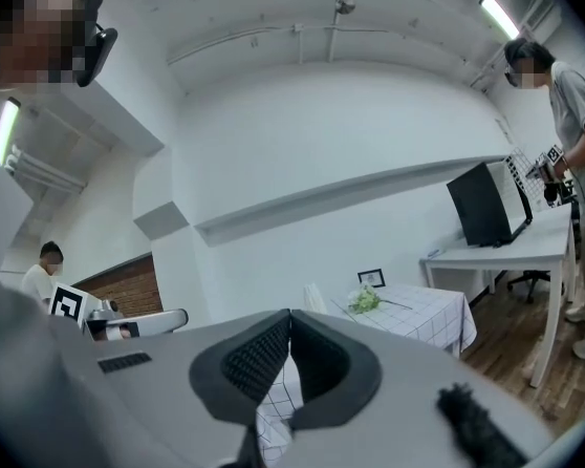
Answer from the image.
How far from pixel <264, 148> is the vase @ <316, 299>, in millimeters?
Around 1030 mm.
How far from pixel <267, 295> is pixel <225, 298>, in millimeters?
Around 315 mm.
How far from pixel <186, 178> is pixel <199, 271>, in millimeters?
Around 679 mm.
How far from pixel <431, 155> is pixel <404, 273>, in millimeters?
Around 1030 mm.
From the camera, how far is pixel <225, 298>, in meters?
Around 1.063 m.
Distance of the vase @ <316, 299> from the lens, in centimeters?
Around 53.7 cm.
